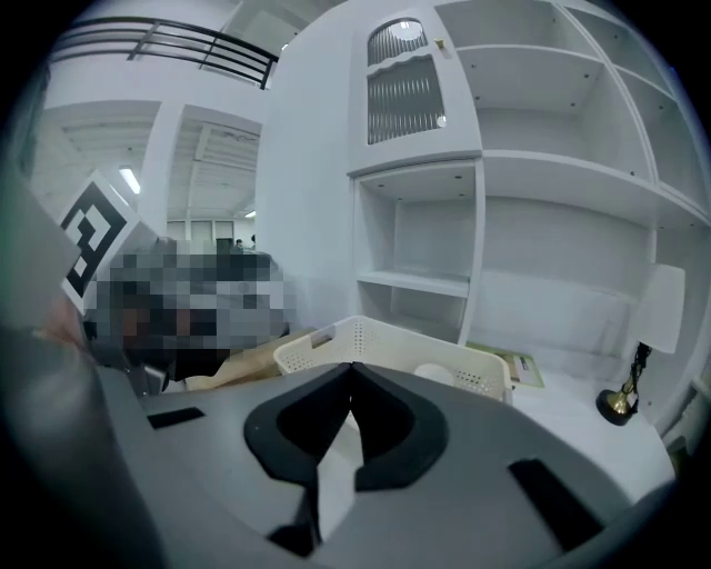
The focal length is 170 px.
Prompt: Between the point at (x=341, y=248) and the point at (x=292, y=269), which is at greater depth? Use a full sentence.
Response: Between the point at (x=341, y=248) and the point at (x=292, y=269), the one lying at greater depth is the point at (x=292, y=269).

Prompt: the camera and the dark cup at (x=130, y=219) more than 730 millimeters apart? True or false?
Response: There isn't a dark cup in this view.

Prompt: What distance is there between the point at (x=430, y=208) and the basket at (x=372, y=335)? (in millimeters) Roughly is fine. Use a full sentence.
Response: Taking depth into account, the point at (x=430, y=208) and the basket at (x=372, y=335) are 431 millimeters apart.

